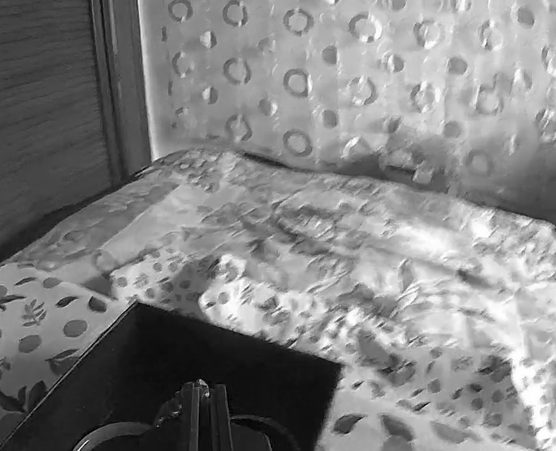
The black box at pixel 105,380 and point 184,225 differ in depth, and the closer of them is the black box at pixel 105,380.
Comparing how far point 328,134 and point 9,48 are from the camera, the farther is point 328,134.
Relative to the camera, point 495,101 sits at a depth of 1.59 m.
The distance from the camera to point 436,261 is 0.93 m.
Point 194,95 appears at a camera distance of 2.05 m.
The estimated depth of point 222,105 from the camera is 2.04 m.
